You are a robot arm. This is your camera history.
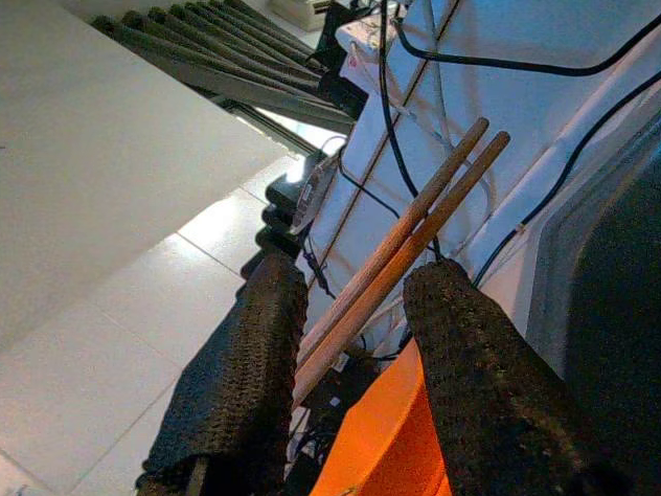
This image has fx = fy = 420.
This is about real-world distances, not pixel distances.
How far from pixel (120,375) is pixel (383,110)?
About 73.5 cm.
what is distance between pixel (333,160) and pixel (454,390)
About 49.0 cm.
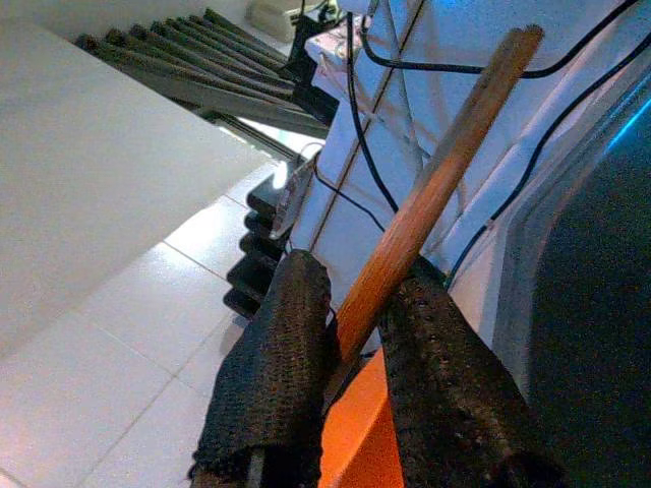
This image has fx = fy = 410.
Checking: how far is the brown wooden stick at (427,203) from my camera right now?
About 9.1 cm.
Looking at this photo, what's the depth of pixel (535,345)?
About 28.1 cm.
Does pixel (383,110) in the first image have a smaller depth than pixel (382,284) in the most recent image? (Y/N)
N.
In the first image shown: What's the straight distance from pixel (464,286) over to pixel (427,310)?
About 1.0 cm.
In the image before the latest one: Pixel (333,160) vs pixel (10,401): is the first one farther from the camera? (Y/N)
N.
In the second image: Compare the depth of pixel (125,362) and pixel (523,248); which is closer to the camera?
Pixel (523,248).
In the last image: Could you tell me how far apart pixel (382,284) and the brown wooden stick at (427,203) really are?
About 2.1 cm.
